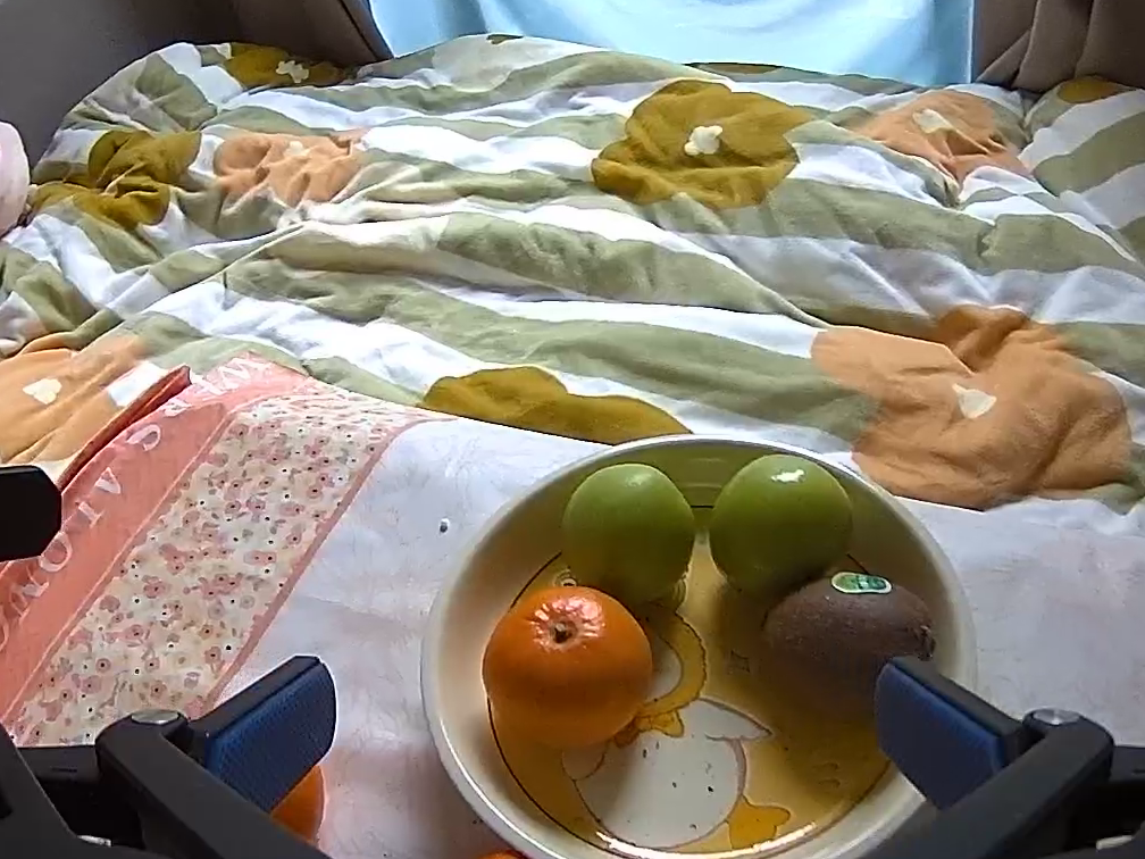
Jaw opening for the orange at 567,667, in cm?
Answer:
About 5.8 centimetres
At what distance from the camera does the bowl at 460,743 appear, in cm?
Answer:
About 27.8 centimetres
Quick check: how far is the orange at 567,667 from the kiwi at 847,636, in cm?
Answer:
About 9.5 centimetres
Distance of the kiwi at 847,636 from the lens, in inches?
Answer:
About 10.8 inches
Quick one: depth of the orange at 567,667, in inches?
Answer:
About 10.9 inches
